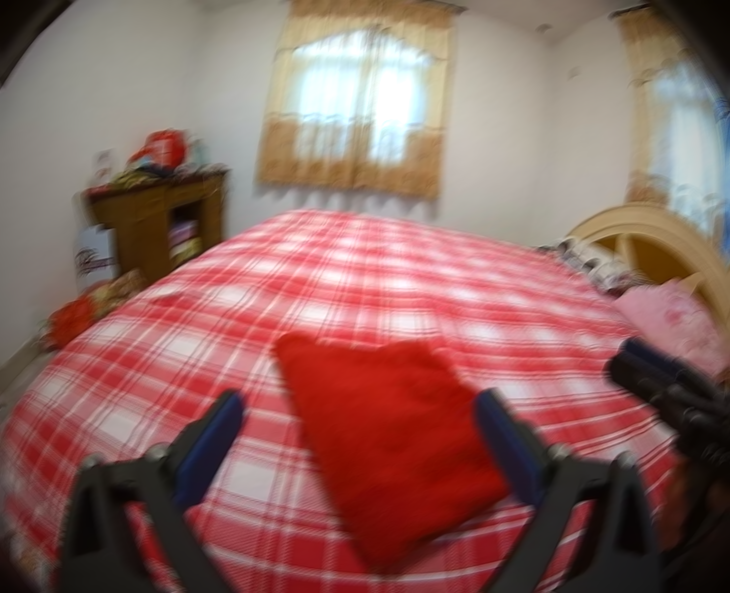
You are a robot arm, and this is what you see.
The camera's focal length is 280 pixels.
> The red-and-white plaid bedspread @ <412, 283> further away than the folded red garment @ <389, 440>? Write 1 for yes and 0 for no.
1
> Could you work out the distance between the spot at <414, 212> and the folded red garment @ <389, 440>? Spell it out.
Two hundred twenty-four centimetres.
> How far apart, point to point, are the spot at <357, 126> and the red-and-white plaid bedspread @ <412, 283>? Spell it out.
One hundred eighty-four centimetres.
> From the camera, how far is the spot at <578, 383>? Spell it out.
Thirty-seven centimetres.
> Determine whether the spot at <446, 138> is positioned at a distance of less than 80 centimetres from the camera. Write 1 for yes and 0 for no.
0
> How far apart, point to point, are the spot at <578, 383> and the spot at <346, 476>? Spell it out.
Forty-three centimetres.
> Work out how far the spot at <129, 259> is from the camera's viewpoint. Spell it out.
One hundred twenty-seven centimetres.
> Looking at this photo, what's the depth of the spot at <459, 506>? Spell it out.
Sixteen centimetres.
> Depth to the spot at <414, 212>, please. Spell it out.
Two hundred twenty-six centimetres.
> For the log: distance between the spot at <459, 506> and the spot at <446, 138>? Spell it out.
Two hundred forty-one centimetres.
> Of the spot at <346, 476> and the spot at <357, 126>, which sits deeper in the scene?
The spot at <357, 126>.
